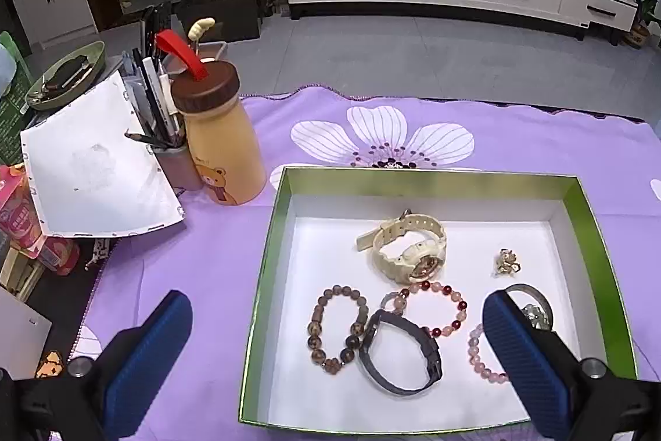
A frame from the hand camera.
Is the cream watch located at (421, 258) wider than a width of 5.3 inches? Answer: No
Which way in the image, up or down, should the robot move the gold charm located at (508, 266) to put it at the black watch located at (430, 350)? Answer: Down
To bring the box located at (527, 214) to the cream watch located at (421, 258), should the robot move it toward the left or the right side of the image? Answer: Left
